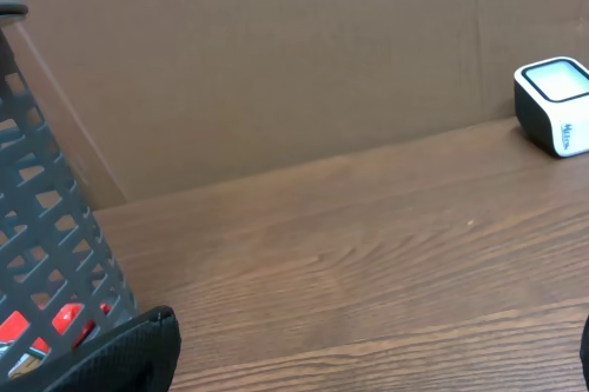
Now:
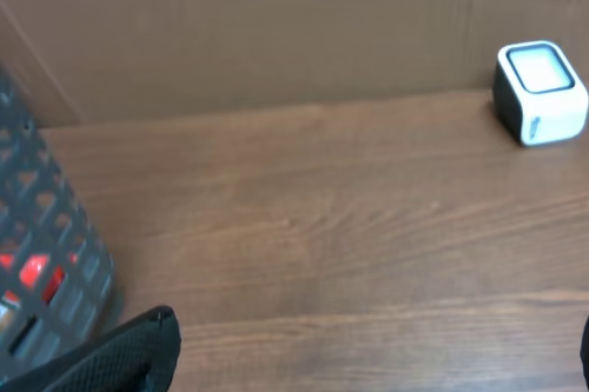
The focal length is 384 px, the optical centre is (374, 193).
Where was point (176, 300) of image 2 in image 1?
[200, 343]
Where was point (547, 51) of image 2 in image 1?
[564, 64]
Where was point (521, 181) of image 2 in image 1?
[563, 189]
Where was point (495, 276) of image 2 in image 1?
[550, 282]
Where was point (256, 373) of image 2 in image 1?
out of view
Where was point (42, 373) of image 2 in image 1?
on the gripper
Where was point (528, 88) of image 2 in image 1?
[551, 98]
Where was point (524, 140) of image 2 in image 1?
[559, 151]
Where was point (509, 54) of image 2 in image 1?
[525, 73]
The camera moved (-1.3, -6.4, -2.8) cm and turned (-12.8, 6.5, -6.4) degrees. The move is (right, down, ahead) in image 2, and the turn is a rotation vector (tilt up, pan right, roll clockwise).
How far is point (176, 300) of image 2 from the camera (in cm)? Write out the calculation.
Match in image 1: (200, 343)
Lens distortion: small
Corrected for the turn = (200, 343) rotated by (12.8, -6.5, 6.4) degrees = (145, 234)
Parallax in y = 234 - 300 = -66 px
Pixels from centre = 234 - 193 = 41 px
Depth = (focal length × move down - pixels from centre × move ahead) / parallax = (384 × (-6.4) - 41 × (-2.8)) / (-66) = (-2457.6 - (-114.8)) / (-66) = -2342.8 / (-66) = 35.5 cm
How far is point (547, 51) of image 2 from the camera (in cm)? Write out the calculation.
Match in image 1: (564, 64)
Lens distortion: small
Corrected for the turn = (564, 64) rotated by (12.8, -6.5, 6.4) degrees = (546, -9)
Parallax in y = -9 - 51 = -60 px
Pixels from centre = -9 - 193 = -202 px
Depth = (focal length × move down - pixels from centre × move ahead) / parallax = (384 × (-6.4) - (-202) × (-2.8)) / (-60) = (-2457.6 - 565.6) / (-60) = -3023.2 / (-60) = 50.4 cm
